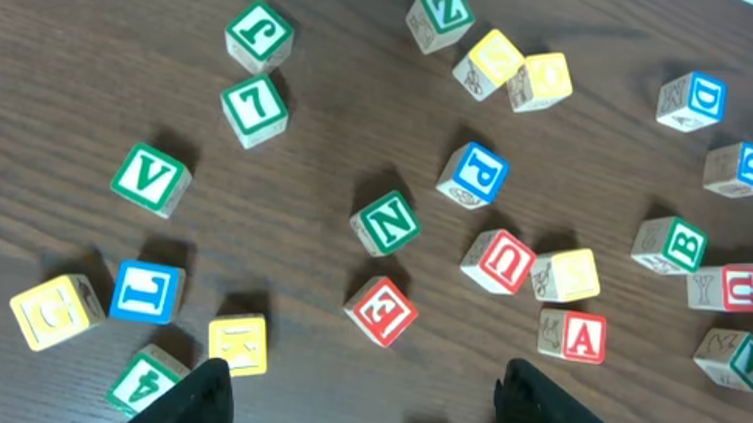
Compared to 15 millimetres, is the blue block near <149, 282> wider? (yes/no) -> yes
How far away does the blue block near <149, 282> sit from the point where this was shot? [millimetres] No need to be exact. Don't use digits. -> two hundred sixty-eight millimetres
